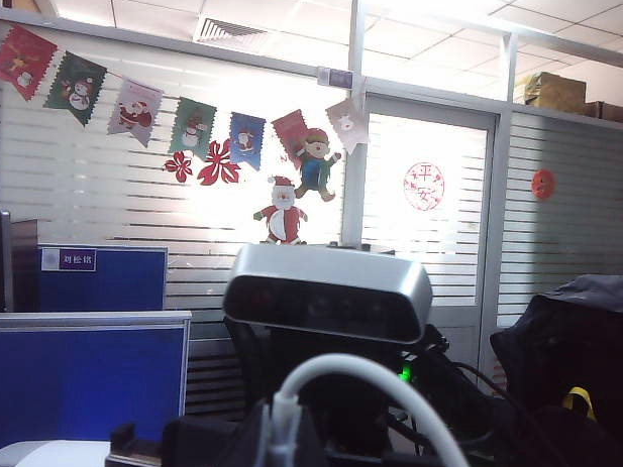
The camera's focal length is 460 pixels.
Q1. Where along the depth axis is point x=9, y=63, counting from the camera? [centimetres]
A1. 141.4 cm

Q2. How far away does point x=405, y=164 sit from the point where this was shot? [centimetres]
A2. 174.1 cm

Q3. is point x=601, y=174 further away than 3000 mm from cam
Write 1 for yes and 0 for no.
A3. 0

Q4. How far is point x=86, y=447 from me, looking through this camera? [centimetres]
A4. 48.3 cm

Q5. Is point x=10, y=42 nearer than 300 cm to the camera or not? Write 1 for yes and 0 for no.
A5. 1

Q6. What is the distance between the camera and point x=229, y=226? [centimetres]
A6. 162.8 cm

